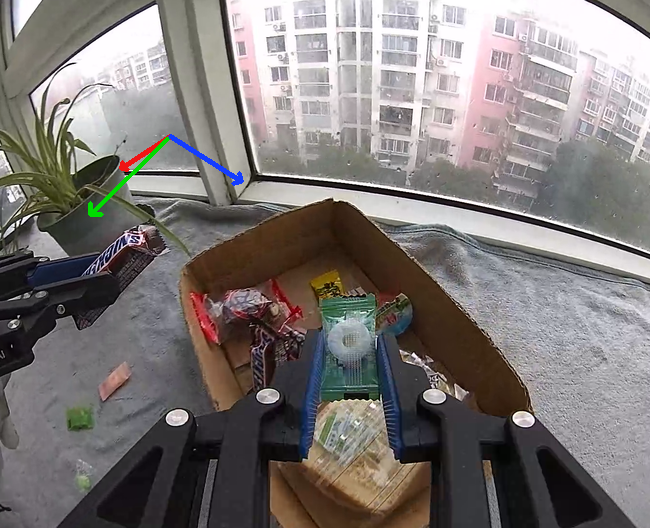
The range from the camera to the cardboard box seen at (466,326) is 0.190 meters.
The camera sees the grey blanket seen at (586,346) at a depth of 0.210 meters.
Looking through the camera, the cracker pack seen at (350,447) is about 0.154 meters away.
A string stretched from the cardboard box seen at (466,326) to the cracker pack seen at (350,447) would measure 0.113 meters.
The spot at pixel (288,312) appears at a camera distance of 0.257 meters.
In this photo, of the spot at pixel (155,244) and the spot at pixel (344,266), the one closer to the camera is the spot at pixel (155,244).
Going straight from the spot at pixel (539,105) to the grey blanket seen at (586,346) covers 0.254 meters.
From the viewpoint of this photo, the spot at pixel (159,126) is 0.376 meters away.
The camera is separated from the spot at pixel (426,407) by 0.072 meters.
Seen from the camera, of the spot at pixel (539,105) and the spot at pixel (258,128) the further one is the spot at pixel (258,128).
